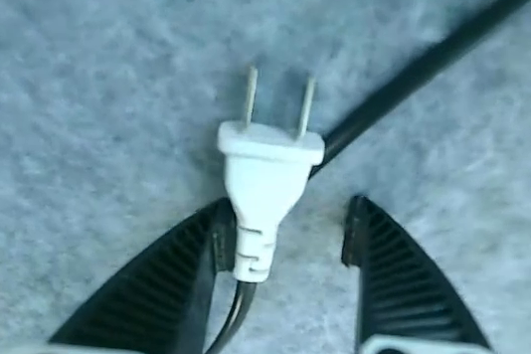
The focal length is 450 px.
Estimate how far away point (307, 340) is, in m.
0.14
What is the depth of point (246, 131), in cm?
10.4
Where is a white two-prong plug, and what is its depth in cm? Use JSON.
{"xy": [270, 161], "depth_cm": 10.2}
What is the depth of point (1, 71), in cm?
10.4
